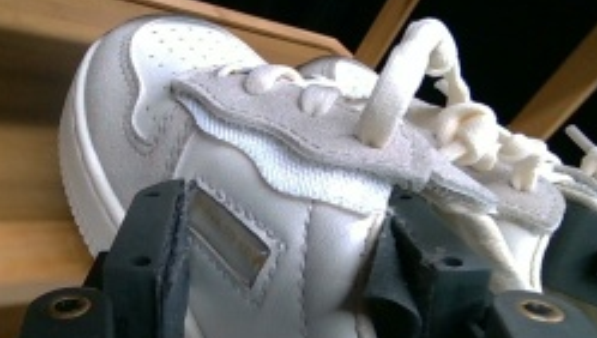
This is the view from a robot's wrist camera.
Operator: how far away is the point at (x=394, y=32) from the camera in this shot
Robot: Close to 40.7 cm.
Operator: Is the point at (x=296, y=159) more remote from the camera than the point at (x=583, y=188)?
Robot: No
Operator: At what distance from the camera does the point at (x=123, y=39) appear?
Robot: 14.2 cm, roughly.
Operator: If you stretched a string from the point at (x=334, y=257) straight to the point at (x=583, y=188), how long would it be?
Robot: Around 9.7 cm.
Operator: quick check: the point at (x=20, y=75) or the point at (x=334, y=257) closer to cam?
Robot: the point at (x=334, y=257)
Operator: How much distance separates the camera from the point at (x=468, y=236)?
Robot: It's 11.0 cm away.
